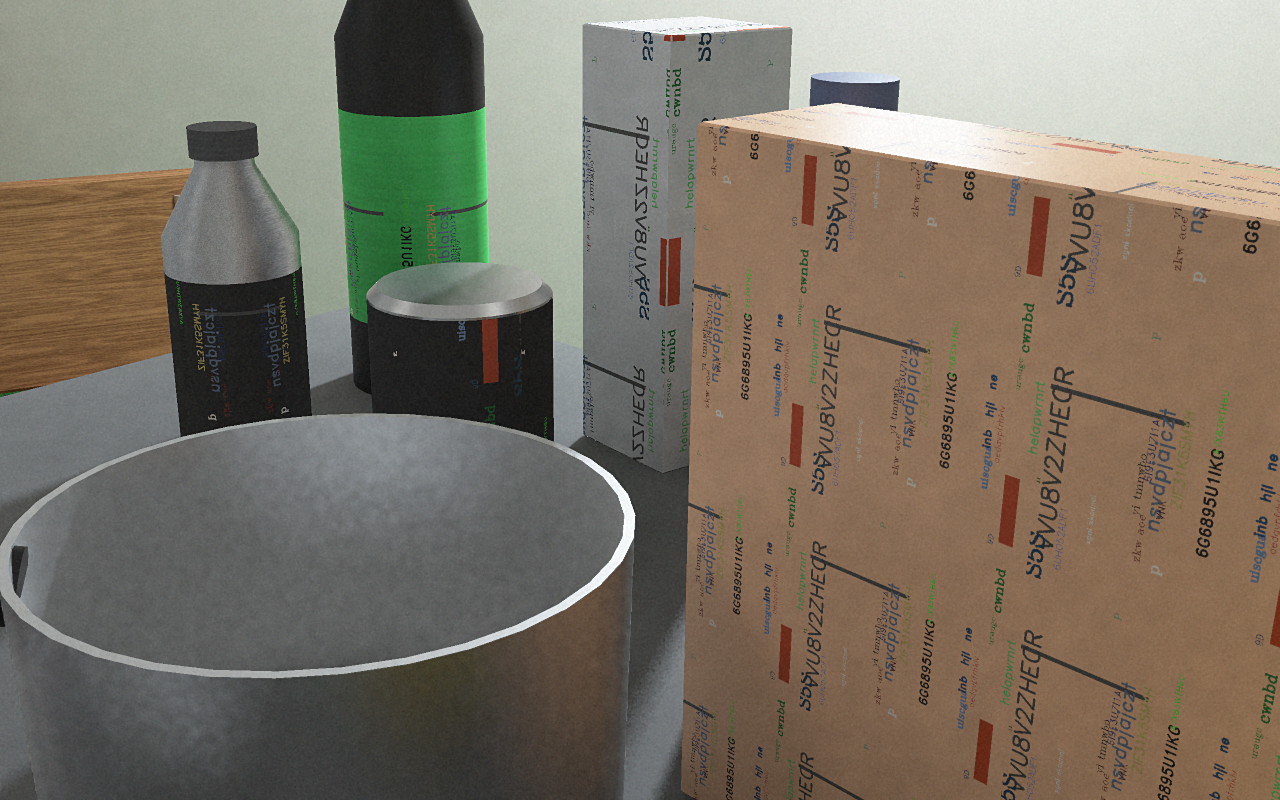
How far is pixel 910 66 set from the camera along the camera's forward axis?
108.01 inches

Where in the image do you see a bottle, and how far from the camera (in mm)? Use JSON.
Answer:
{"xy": [234, 289], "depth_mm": 635}

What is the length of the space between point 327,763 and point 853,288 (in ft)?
0.544

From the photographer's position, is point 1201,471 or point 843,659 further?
point 843,659

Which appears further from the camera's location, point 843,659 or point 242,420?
point 242,420

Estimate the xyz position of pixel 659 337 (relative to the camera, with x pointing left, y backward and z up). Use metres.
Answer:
(-0.009, -0.663, 0.028)

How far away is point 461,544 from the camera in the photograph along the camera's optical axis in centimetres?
48.8

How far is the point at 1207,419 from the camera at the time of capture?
0.291 meters

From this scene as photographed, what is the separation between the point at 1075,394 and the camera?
31.2 cm

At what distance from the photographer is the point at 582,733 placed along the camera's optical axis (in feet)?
1.233

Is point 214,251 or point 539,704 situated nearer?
point 539,704

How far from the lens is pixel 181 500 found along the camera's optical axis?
461 millimetres

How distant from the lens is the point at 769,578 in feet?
1.295

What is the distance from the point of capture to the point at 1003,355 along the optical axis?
32.3 centimetres

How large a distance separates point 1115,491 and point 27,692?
26.3cm

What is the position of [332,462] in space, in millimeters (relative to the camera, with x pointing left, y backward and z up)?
(102, -483, -21)

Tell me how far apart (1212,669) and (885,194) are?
0.126 meters

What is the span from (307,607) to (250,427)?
0.224ft
